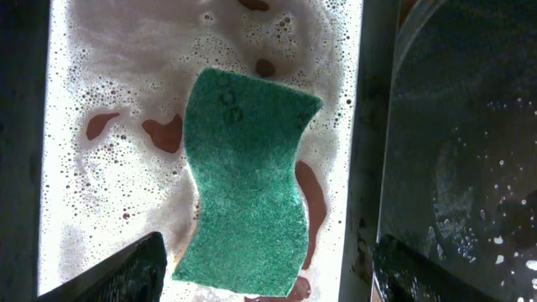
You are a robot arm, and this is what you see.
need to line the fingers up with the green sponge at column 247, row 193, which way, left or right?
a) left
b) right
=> a) left
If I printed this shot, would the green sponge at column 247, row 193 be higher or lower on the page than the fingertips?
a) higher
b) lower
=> a) higher
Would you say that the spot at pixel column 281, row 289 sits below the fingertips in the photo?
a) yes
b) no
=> a) yes
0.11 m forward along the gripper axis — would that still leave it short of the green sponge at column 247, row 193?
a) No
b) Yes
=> a) No
